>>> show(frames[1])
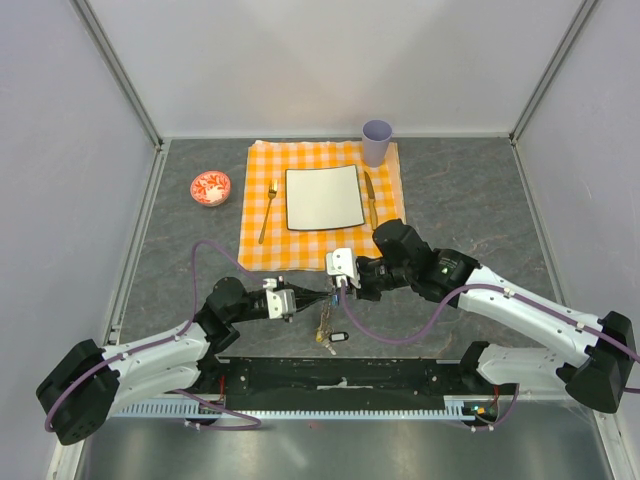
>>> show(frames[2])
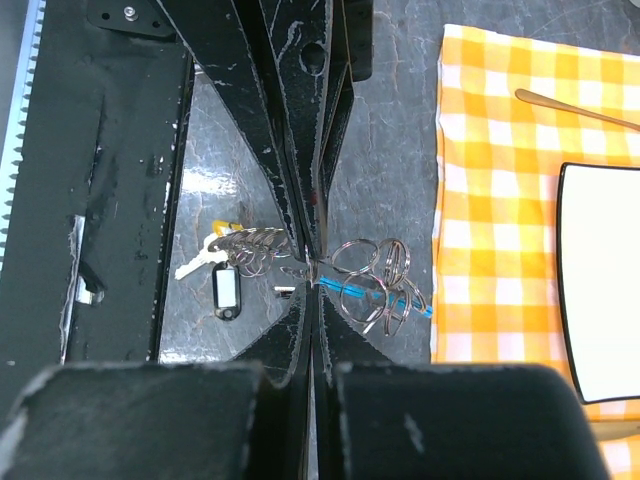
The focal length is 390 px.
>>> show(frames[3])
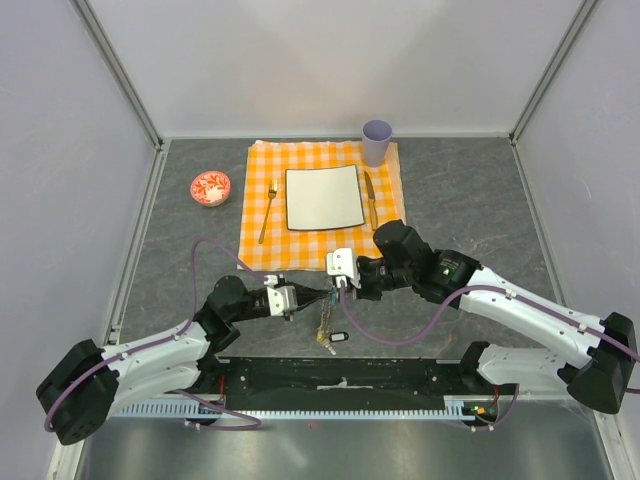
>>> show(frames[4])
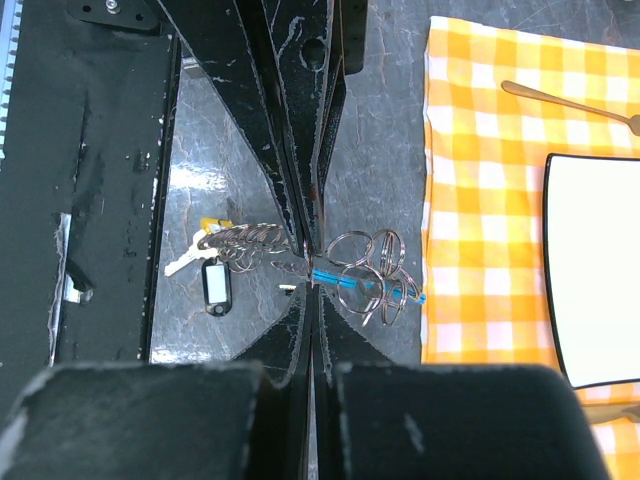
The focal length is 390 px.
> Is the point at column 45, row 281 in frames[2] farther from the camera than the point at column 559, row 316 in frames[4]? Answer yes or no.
no
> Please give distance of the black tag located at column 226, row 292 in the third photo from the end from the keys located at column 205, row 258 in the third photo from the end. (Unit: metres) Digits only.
0.033
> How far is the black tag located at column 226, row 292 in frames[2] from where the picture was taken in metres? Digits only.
0.316
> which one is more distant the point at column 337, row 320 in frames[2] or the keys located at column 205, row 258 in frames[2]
keys located at column 205, row 258 in frames[2]
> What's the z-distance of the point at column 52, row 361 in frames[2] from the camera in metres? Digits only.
0.290
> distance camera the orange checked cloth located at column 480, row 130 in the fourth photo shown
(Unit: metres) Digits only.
0.371
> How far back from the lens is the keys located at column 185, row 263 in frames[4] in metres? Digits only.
0.315
